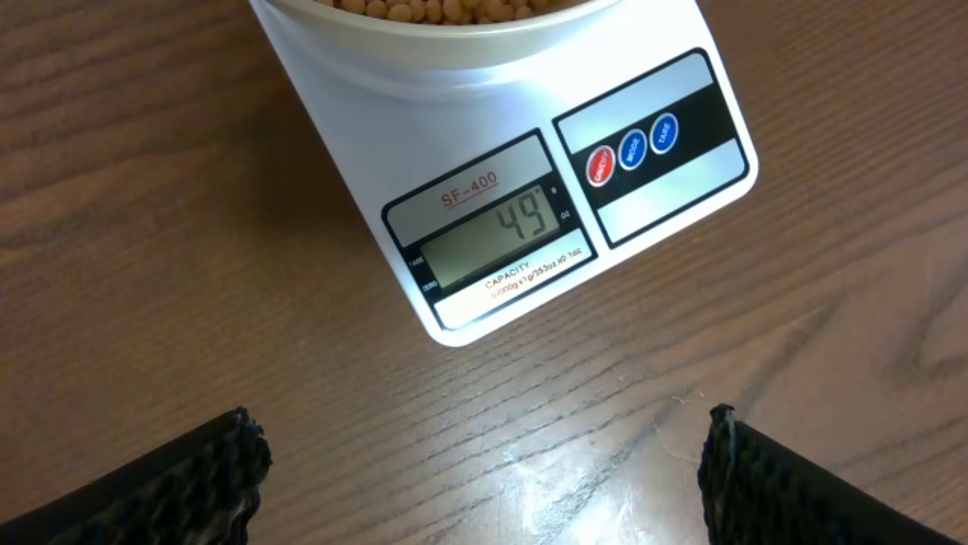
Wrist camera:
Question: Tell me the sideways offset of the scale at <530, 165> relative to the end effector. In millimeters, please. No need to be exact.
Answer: Approximately 17 mm to the right.

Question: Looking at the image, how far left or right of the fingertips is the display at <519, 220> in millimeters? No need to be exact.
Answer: 13 mm to the right, approximately.

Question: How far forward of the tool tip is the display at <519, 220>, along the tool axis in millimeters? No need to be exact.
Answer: Estimated 108 mm.

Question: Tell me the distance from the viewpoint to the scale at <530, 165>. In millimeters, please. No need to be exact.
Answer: Estimated at 186 mm.

